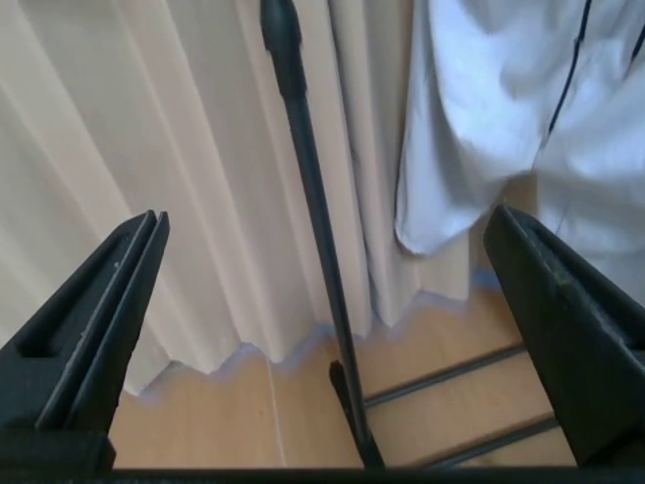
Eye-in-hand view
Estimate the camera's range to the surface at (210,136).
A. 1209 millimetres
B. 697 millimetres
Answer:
B. 697 millimetres
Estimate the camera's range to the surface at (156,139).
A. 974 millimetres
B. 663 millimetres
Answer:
B. 663 millimetres
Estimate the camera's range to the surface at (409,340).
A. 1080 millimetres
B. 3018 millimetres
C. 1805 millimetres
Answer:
A. 1080 millimetres
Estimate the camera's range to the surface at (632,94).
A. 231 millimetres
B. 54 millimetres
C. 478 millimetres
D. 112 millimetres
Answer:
C. 478 millimetres
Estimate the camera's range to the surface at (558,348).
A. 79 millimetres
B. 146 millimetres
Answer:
B. 146 millimetres
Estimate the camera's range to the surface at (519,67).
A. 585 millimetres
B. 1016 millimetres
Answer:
A. 585 millimetres
